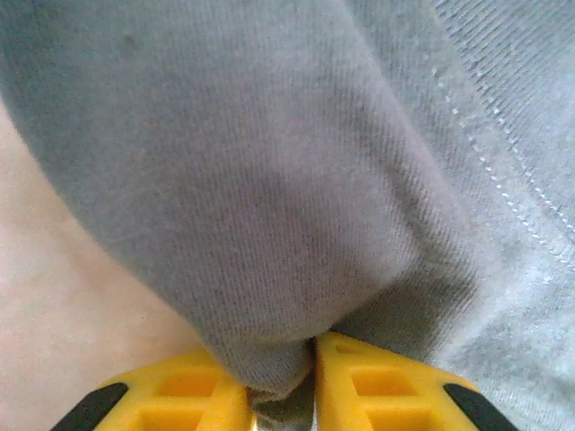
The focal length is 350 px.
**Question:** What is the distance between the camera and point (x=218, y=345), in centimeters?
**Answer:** The depth is 6.4 centimetres.

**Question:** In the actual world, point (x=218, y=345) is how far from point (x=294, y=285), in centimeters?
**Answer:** About 1.8 centimetres, straight-line.

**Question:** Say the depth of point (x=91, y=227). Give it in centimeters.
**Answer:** 6.3 centimetres from the camera.

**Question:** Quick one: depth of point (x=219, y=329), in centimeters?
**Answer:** Depth: 6.3 centimetres.

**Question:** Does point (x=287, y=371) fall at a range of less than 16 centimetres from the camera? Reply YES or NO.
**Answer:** YES

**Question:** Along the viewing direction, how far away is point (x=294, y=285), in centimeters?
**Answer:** Close to 6.7 centimetres.

